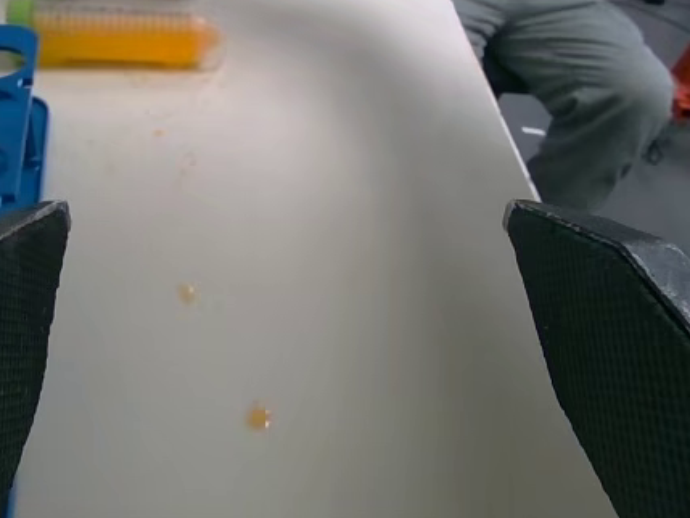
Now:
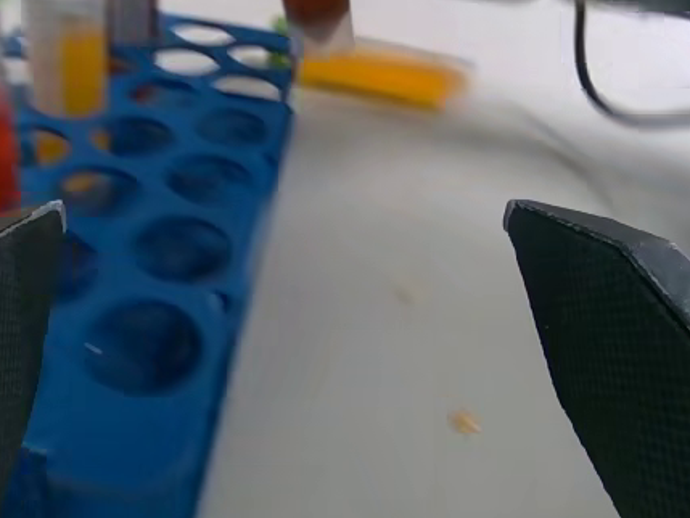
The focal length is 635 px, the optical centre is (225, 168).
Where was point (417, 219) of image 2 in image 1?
[191, 201]
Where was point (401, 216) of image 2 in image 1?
[175, 202]
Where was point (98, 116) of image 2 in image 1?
out of view
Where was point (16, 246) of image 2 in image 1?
on the gripper
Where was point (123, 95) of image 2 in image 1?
out of view
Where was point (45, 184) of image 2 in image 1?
out of view
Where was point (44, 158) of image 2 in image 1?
out of view
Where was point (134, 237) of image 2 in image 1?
out of view
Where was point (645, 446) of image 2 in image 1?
on the gripper
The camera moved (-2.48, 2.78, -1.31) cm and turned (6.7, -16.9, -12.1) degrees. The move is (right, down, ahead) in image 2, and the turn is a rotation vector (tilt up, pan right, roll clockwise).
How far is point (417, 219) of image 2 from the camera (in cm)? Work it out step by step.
Same point in image 1: (191, 201)
Lens distortion: small
Corrected for the turn = (191, 201) rotated by (-6.7, 16.9, 12.1) degrees = (366, 290)
Disparity in y = 290 - 219 = 71 px
Pixels from centre = 290 - 168 = 122 px
Depth = (focal length * move down - pixels from centre * move ahead) / disparity = (635 * 2.78 - 122 * (-1.31)) / 71 = (1765.3 - (-159.82)) / 71 = 1925.12 / 71 = 27.1 cm
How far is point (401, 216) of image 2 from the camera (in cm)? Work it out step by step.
Same point in image 1: (175, 202)
Lens distortion: small
Corrected for the turn = (175, 202) rotated by (-6.7, 16.9, 12.1) degrees = (350, 287)
Disparity in y = 287 - 216 = 71 px
Pixels from centre = 287 - 168 = 119 px
Depth = (focal length * move down - pixels from centre * move ahead) / disparity = (635 * 2.78 - 119 * (-1.31)) / 71 = (1765.3 - (-155.89)) / 71 = 1921.19 / 71 = 27.1 cm
